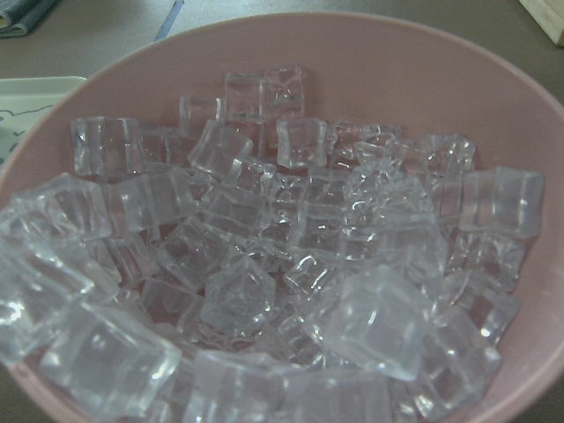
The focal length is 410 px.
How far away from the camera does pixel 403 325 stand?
0.117 m

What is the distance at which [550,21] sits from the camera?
0.350 m

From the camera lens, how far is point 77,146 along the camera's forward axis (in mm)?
170

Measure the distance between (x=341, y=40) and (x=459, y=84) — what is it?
62 mm

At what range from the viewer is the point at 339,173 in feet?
0.666

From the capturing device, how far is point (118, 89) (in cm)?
18.9

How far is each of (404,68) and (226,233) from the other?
0.386ft

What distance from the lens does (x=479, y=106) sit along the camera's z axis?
0.178m

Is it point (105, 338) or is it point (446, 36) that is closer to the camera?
point (105, 338)

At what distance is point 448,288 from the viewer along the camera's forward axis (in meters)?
0.147

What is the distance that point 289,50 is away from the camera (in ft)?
0.697

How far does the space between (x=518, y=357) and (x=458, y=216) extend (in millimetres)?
65

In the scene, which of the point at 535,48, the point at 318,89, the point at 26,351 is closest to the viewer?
the point at 26,351

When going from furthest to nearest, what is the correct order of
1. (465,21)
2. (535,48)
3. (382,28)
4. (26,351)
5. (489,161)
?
(465,21) > (535,48) > (382,28) > (489,161) > (26,351)

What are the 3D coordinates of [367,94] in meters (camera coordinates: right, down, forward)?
(0.044, -0.063, 0.215)

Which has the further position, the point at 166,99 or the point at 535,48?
the point at 535,48

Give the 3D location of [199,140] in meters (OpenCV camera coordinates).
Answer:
(-0.041, -0.036, 0.204)

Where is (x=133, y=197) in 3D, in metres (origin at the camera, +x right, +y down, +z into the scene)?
(-0.063, -0.007, 0.173)

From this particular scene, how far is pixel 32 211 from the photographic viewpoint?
0.447 feet

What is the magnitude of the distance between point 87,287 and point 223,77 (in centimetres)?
13.7

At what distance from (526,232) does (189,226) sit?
0.443ft

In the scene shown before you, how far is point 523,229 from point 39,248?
0.528 feet

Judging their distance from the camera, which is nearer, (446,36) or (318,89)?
(446,36)
